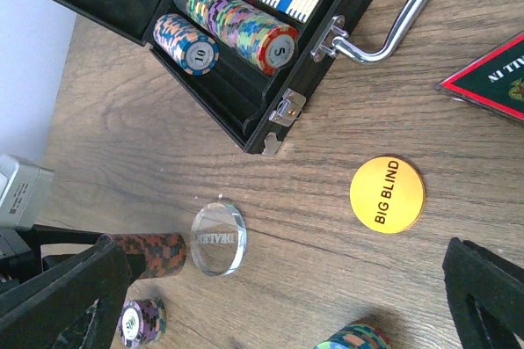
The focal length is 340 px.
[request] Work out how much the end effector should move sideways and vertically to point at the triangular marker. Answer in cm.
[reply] 11.9 cm to the right and 2.3 cm up.
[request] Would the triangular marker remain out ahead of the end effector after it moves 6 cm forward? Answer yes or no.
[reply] Yes.
